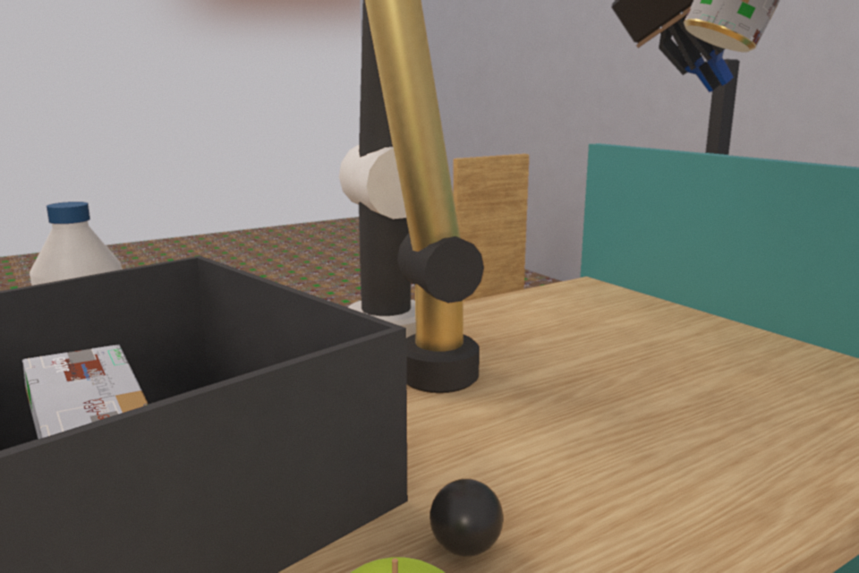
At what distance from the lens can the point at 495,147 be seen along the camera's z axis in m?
4.144

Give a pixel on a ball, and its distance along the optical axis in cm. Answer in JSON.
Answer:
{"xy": [466, 517], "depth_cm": 38.3}

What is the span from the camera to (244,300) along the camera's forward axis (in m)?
0.547

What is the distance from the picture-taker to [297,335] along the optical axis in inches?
19.75

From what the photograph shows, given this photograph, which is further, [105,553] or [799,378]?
[799,378]

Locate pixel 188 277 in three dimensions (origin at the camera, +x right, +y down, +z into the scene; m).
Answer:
(-0.204, -0.008, 0.590)

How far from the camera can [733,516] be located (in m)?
0.441

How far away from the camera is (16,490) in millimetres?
282

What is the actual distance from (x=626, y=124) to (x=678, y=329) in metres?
2.721

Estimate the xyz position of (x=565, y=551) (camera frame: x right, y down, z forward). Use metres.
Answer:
(0.080, 0.154, 0.408)

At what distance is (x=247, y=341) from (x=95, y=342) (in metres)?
0.116

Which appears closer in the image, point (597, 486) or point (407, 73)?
point (597, 486)

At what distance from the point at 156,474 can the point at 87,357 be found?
0.155 meters

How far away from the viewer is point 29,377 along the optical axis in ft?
1.363

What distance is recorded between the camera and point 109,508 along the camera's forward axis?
31.2 cm

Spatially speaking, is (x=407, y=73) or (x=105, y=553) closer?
(x=105, y=553)

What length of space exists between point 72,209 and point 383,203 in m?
0.263

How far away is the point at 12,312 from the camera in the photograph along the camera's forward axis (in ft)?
1.641
